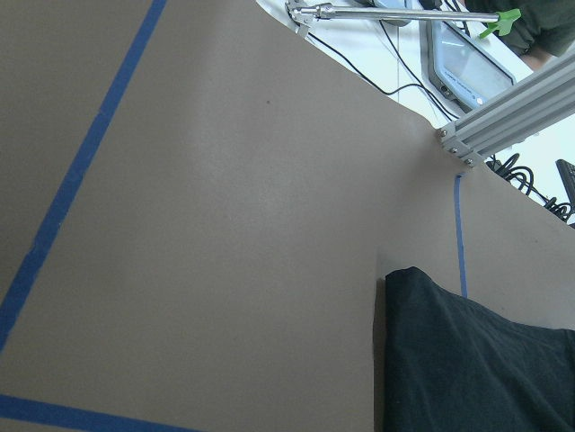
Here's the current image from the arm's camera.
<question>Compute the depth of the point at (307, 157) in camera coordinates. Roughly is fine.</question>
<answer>16 in.</answer>
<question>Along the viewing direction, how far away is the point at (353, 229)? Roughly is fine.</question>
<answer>16 in.</answer>
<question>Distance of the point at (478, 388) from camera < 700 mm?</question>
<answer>Yes.</answer>
